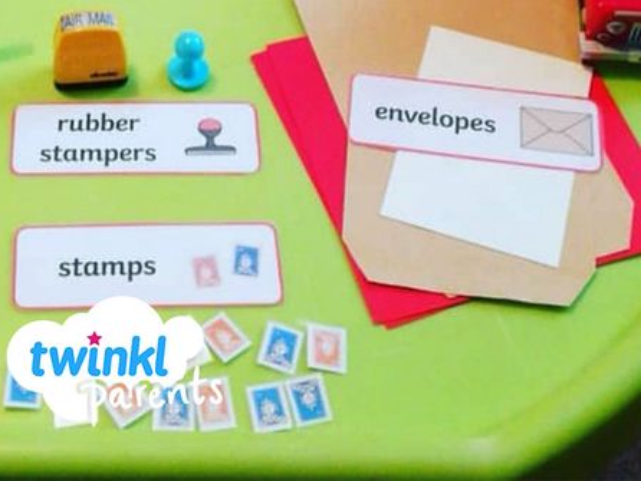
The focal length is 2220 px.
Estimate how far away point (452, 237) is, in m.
1.536
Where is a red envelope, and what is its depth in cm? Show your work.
Location: (329, 164)
Opposite edges: (275, 43), (407, 322)
Size in pixels = sqrt((407 - 275)**2 + (322 - 43)**2) = 309 px
Physical size ~ 22.3 cm
Distance from the camera = focal length * physical size / size in pixels = 2220 * 22.3 / 309 = 160.2 cm
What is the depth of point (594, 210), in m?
1.552
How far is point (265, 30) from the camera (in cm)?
167.3
